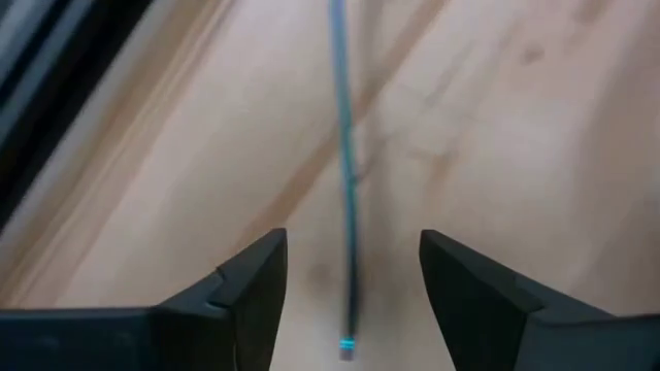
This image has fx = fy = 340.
I need to know: is the surface at <298, 181> over 200 mm from the camera? True or false?

False.

Could you tell me how far apart the blue-handled fork @ <343, 155> and the surface at <298, 181> really are? Reply in plain English.

I get 19 mm.

How far into the scene is the blue-handled fork @ <343, 155>, counting from the camera? Reply in plain English.

Approximately 117 mm.

For this image, determine the depth of the surface at <568, 247>. Reply in plain English.

It's 106 mm away.

I want to know how far the surface at <495, 230> is from the camera. Reply in plain English.

Approximately 109 mm.

In this picture, how far from the camera is the surface at <363, 142>? Reply in plain English.

I'd say 116 mm.

